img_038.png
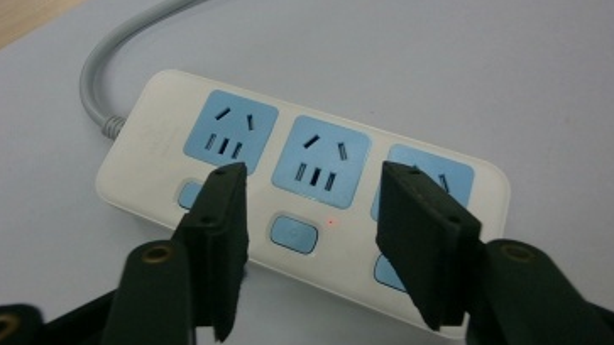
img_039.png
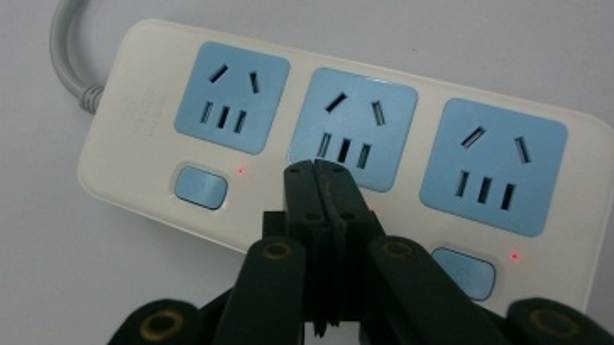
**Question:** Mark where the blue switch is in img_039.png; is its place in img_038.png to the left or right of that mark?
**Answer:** Right

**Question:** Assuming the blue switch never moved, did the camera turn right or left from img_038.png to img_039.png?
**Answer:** Right

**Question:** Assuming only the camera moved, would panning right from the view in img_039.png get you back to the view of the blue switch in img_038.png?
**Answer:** No

